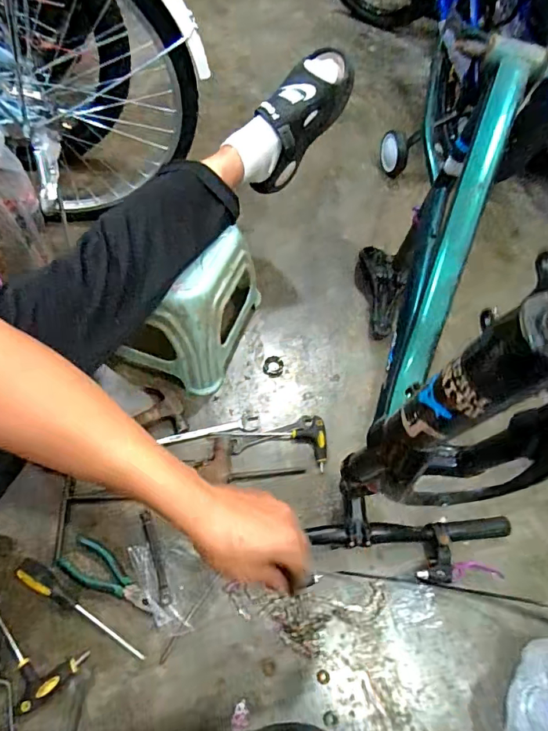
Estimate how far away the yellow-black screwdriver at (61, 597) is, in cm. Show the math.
Opposite edges: (16, 567), (145, 658)
Physical size across the line of sight ≈ 22.4 cm
Size in the image = √((145 − 16)² + (658 − 567)²) = 158 px
Focal length ≈ 460 px
Depth = focal length × physical size ÷ size in the image = 460 × 22.4 ÷ 158 = 65.2 cm
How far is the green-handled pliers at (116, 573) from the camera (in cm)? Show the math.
Opposite edges: (77, 547), (149, 604)
Physical size across the line of sight ≈ 13.8 cm
Size in the image = √((149 − 77)² + (604 − 547)²) = 92 px
Depth = focal length × physical size ÷ size in the image = 460 × 13.8 ÷ 92 = 69.0 cm
